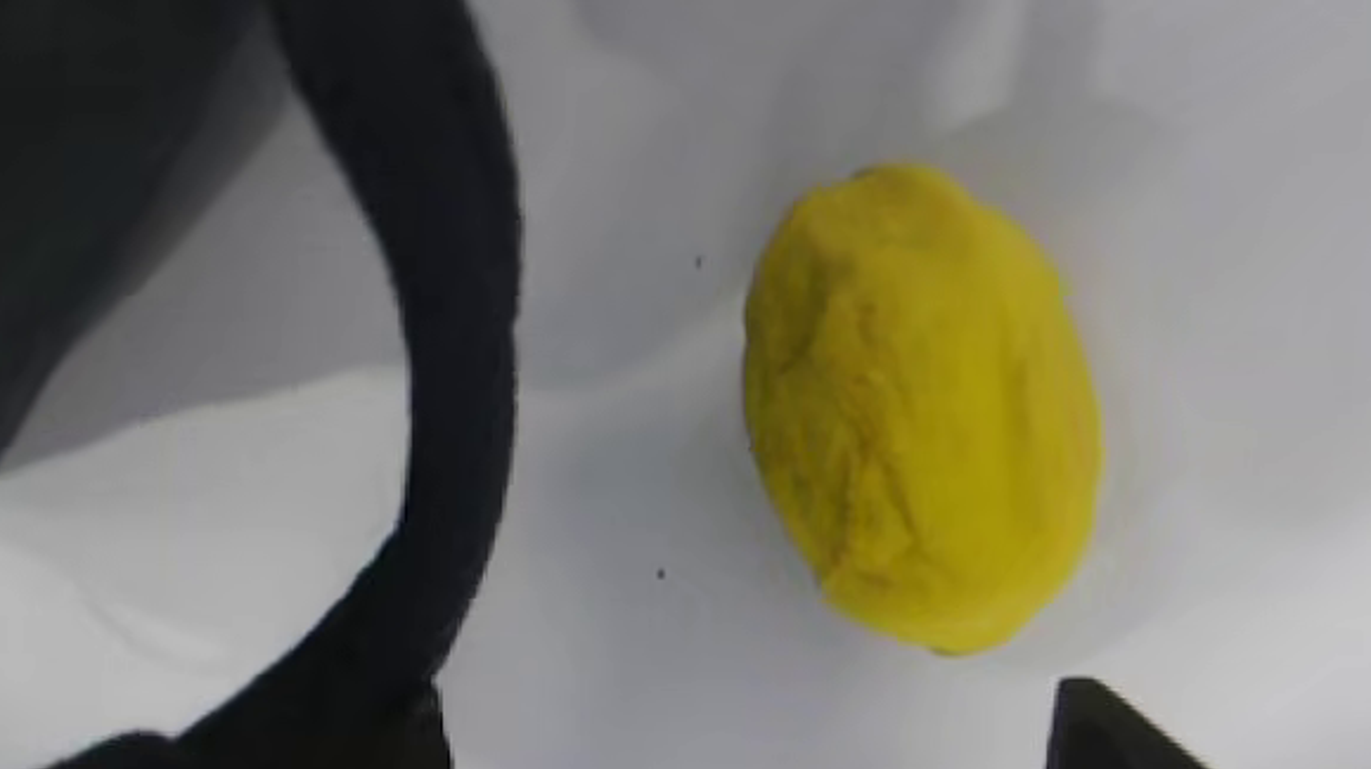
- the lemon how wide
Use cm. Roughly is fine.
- around 5 cm
